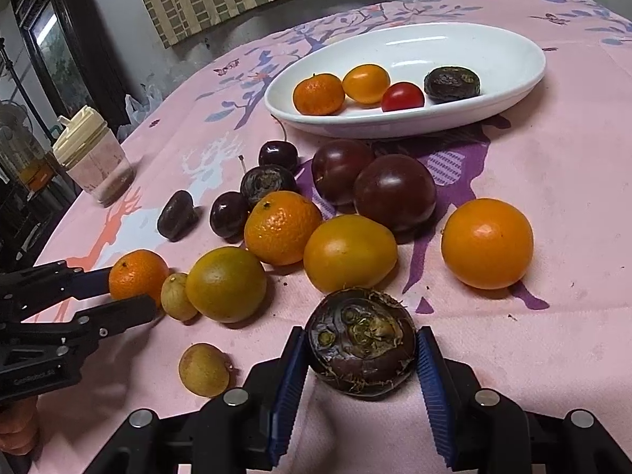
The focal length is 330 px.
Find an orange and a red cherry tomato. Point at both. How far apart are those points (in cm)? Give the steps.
Orange: pixel (486, 244), depth ≈ 11.8 cm
Red cherry tomato: pixel (403, 95), depth ≈ 20.6 cm
Difference in the image plane ≈ 10.7 cm
Depth difference = 20.6 − 11.8 = 8.8 cm
Distance = √(difference in the image plane² + depth difference²) = √(10.7² + 8.8²) = 13.9 cm
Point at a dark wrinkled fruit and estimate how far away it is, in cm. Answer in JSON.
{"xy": [359, 333], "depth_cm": 11.2}
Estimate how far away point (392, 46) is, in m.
0.34
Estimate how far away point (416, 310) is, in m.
0.14
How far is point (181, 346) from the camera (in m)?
0.16
